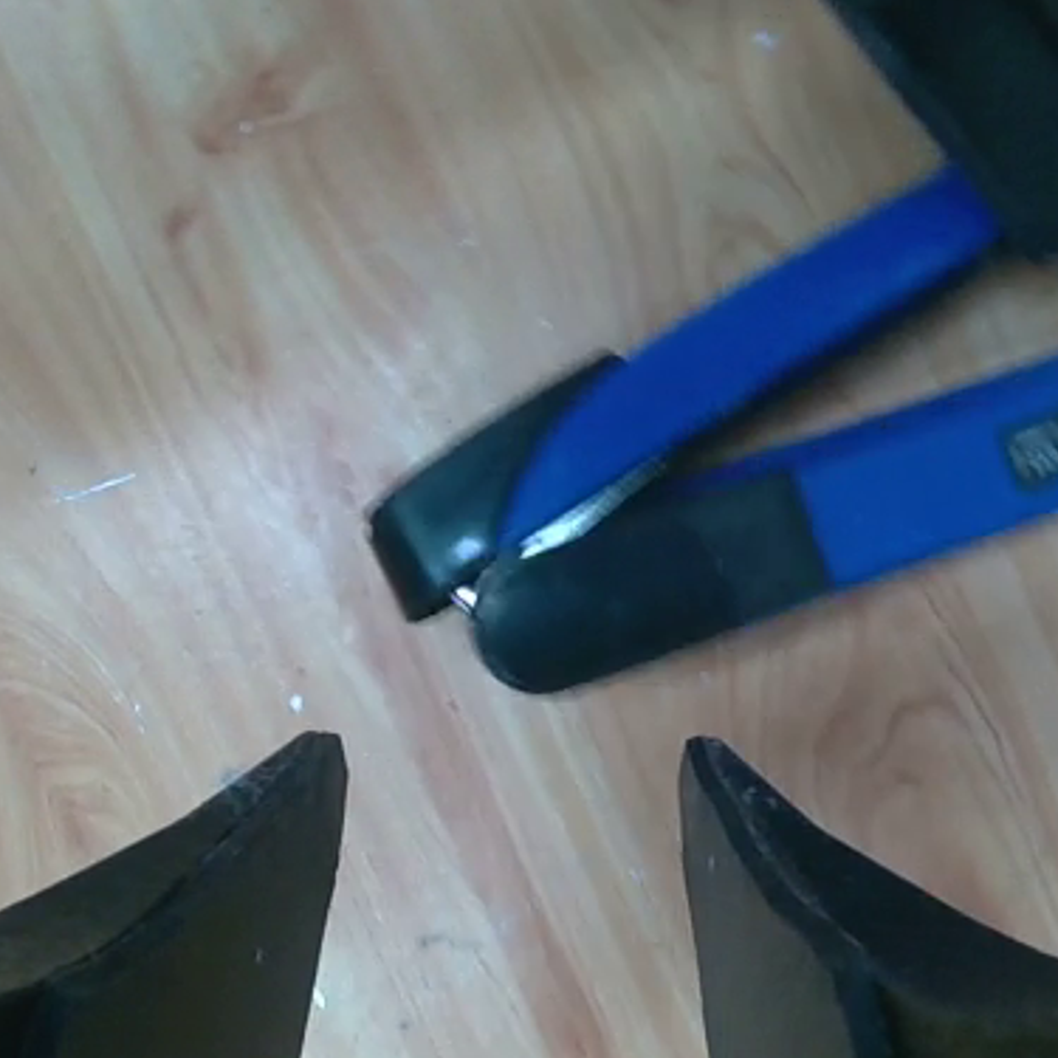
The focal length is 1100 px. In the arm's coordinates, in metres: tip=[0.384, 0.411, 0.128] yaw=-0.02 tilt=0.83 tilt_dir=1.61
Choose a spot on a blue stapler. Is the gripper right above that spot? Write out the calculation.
Blue stapler: pixel (593, 557)
Spot straight below the gripper: (557, 687)
Offset right in the image ≈ 0.009 m
Offset up in the image ≈ 0.029 m
Image right, in the arm's axes = (cos(yaw), sin(yaw)) = (cos(-0.02), sin(-0.02)) = (1.000, -0.020)
Image up, in the arm's axes = (-sin(yaw), cos(yaw)) = (0.020, 1.000)
Move = offset right × image right + offset up × image up = 0.009 × (1.000, -0.020) + 0.029 × (0.020, 1.000) = (0.010, 0.029) m
Target = tip + move = (0.384, 0.411) + (0.010, 0.029) = (0.394, 0.440) m
Distance to move = √(0.010² + 0.029²) = 0.031 m
Lined up (within 0.02 m)? 0.031 ≥ 0.02, so no
